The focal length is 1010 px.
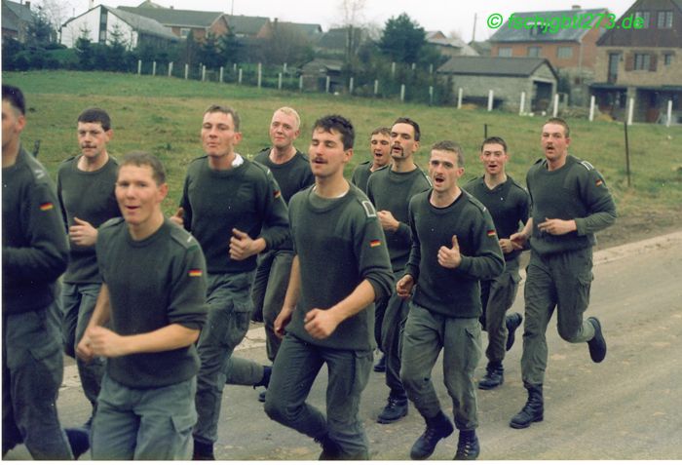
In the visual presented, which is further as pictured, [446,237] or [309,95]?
[309,95]

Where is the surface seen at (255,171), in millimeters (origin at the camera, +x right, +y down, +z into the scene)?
(-567, -408, 6715)

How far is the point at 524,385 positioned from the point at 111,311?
153 inches

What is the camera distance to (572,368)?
920cm

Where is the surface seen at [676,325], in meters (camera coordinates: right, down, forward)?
(3.59, 0.99, 10.80)

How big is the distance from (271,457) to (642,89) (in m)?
41.1

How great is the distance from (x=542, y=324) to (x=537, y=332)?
0.30ft

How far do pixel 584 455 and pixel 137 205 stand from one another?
3767 millimetres

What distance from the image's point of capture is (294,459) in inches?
260

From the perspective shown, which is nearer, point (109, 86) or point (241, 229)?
point (241, 229)

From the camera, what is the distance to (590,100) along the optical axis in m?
39.6

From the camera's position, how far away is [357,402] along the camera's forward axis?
5922mm

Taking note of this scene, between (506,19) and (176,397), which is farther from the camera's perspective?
(506,19)

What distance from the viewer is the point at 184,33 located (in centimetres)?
1065

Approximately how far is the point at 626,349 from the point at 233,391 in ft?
13.1

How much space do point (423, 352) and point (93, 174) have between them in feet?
8.33

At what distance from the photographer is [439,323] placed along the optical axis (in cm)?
679

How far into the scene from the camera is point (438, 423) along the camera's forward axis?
22.0 feet

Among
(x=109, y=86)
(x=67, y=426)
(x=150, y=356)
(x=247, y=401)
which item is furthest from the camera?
(x=109, y=86)

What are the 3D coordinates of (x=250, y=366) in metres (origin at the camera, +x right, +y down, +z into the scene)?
(-0.65, 0.96, 7.23)

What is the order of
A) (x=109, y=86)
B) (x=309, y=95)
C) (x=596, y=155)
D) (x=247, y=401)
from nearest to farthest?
(x=247, y=401), (x=109, y=86), (x=309, y=95), (x=596, y=155)

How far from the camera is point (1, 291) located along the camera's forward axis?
5.18 meters

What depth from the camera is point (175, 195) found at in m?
15.1
